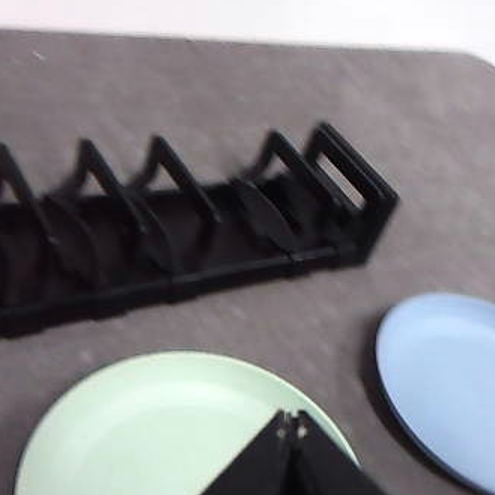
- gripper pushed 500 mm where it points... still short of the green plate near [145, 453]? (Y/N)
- N
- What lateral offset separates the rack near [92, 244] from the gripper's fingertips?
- 142 mm left
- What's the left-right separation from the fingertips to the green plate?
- 88 mm left
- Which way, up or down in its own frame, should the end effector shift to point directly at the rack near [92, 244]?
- down
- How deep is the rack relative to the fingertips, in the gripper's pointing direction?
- 355 mm
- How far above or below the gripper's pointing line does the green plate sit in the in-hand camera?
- 161 mm down
